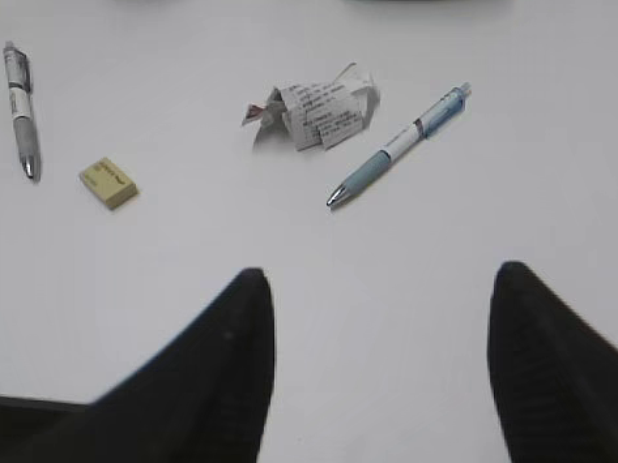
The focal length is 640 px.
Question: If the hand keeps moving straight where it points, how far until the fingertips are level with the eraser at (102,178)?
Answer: 10.9 inches

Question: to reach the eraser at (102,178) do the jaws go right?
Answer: no

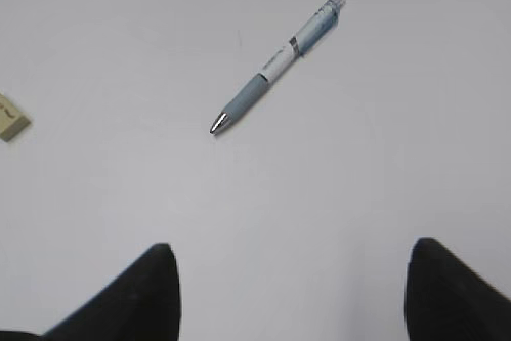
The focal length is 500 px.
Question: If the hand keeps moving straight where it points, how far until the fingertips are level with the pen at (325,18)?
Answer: 10.9 inches

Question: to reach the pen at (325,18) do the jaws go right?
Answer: yes

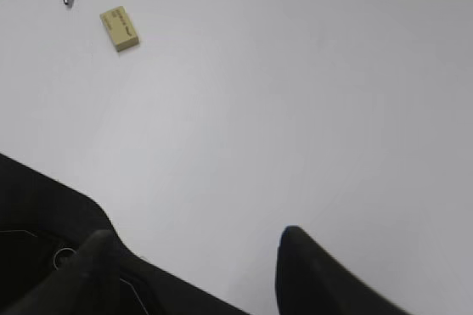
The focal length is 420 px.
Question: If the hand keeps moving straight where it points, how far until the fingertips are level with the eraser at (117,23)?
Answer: 10.6 inches

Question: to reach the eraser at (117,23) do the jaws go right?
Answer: no

